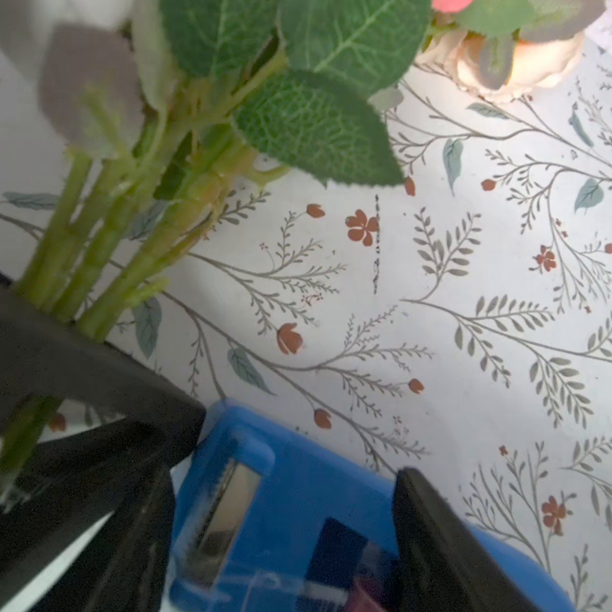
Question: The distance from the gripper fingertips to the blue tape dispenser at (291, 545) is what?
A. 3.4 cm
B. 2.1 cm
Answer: B.

